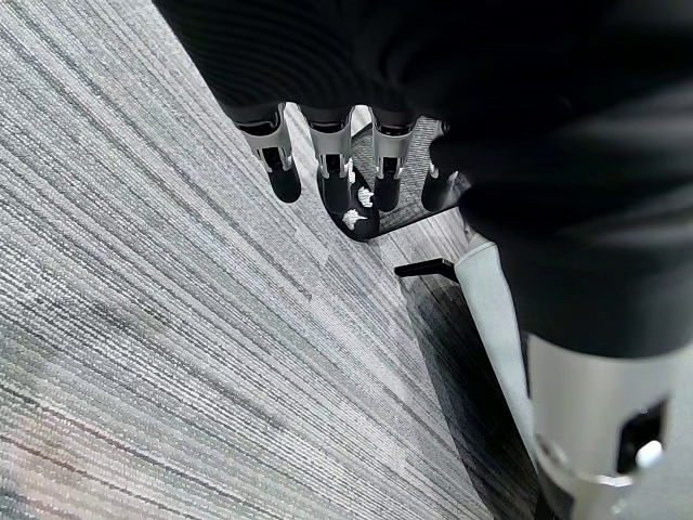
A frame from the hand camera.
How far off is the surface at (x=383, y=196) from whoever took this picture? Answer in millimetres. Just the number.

189

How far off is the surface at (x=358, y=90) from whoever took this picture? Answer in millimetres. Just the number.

78

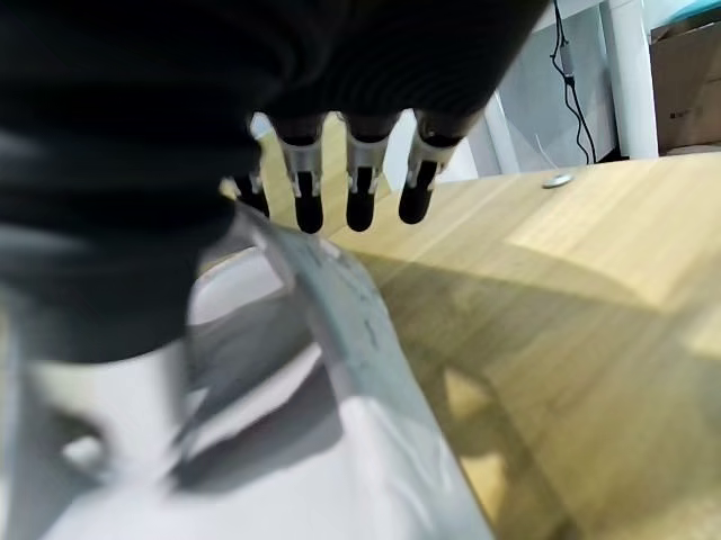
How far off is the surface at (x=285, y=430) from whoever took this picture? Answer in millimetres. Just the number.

116

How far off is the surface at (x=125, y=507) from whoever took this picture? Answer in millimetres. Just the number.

98

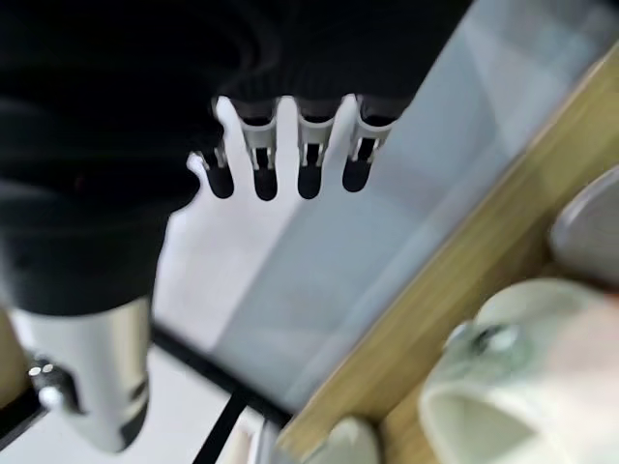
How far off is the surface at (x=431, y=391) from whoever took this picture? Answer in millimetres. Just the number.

253

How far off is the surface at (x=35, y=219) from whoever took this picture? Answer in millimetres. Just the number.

55

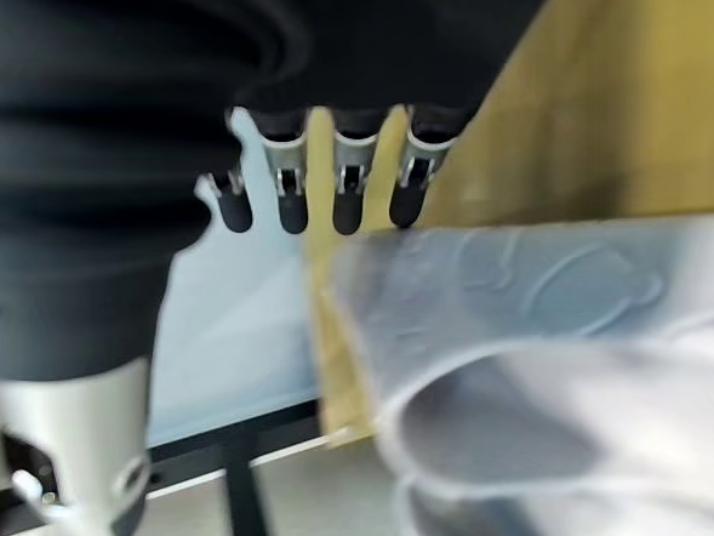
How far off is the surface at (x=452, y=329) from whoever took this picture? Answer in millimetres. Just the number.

94

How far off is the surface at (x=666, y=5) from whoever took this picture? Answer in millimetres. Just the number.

182

